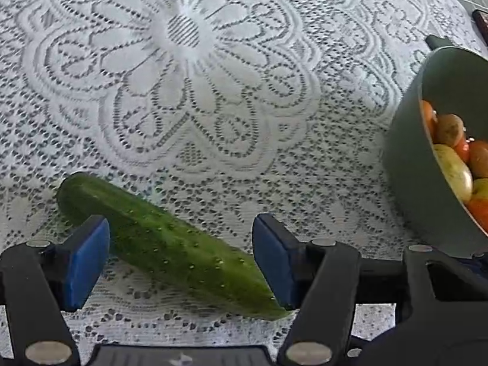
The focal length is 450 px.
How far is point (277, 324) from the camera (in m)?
0.261
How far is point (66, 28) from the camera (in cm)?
34.0
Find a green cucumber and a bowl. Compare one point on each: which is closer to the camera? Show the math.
Green cucumber: pixel (172, 251), depth ≈ 23.5 cm
Bowl: pixel (460, 82), depth ≈ 36.3 cm
Comparison: 23.5 < 36.3
Closer: green cucumber
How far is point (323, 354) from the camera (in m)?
0.061
